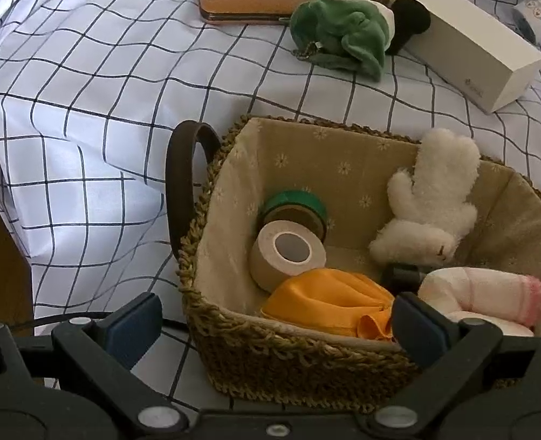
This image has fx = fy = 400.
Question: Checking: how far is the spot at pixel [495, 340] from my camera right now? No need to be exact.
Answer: 8 cm

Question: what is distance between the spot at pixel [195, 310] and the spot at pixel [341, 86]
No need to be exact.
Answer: 21 cm

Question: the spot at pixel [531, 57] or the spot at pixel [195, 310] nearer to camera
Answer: the spot at pixel [195, 310]

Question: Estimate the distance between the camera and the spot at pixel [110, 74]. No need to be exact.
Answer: 28 cm

